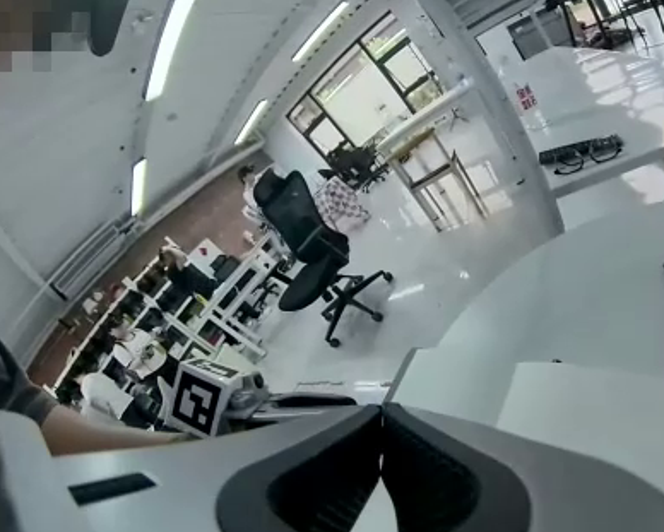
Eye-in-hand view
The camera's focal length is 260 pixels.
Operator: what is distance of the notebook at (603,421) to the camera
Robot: 9.3 centimeters
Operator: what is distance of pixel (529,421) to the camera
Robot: 13.4 centimeters
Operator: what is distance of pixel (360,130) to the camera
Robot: 431.5 centimeters
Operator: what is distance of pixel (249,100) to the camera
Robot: 388.5 centimeters
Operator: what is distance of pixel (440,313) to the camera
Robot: 124.6 centimeters
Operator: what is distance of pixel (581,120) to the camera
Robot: 40.9 centimeters
